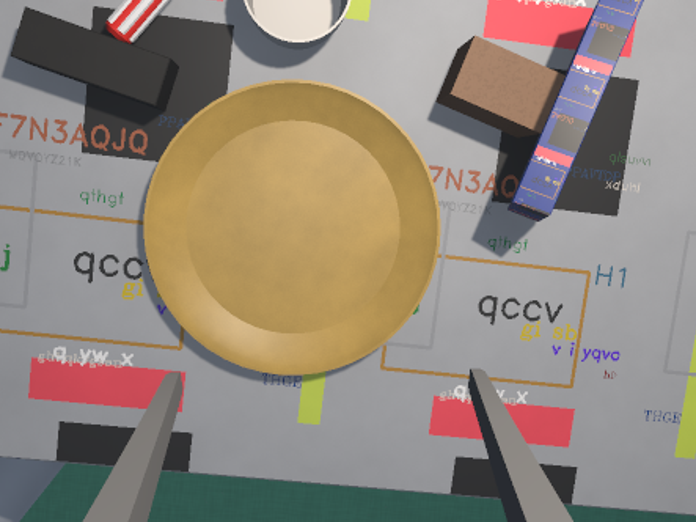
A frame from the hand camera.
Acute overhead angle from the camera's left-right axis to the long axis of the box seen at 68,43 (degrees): 19°
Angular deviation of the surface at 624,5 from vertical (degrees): 72°
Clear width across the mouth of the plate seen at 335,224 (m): 0.204 meters
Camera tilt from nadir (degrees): 9°
